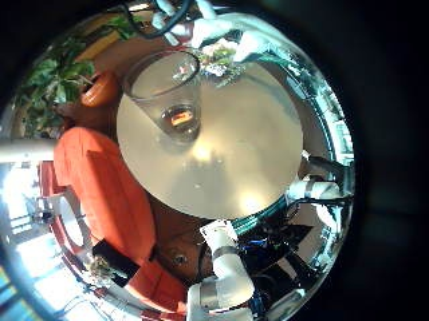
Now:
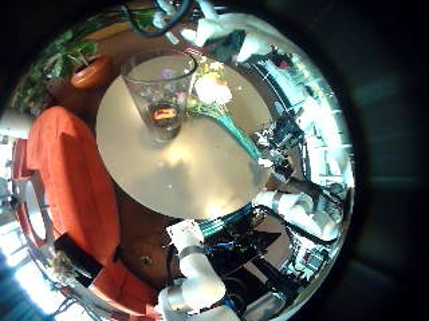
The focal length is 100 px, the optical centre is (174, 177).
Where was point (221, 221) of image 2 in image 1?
[255, 217]
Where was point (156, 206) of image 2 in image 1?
[186, 207]
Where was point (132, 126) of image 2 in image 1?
[152, 134]
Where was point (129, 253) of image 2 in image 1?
[164, 252]
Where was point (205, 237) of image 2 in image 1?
[239, 235]
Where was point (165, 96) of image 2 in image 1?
[177, 102]
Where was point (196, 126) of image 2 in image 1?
[216, 123]
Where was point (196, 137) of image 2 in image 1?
[218, 134]
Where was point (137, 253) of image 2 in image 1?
[172, 252]
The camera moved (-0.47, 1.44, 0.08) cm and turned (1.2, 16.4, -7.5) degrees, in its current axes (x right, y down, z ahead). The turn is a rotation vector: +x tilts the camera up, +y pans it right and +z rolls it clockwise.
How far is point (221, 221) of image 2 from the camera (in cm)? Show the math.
In image 1: (255, 217)
Lens distortion: too large to triangulate
Depth ≈ 44.4 cm
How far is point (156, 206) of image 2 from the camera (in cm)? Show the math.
In image 1: (186, 207)
Lens distortion: small
With the camera's turn undone = (186, 207) rotated by (-1.2, -16.4, 7.5) degrees = (153, 209)
Disparity in x = 153 − 156 = -3 px, too small to triangulate
Depth ≈ 35.0 cm
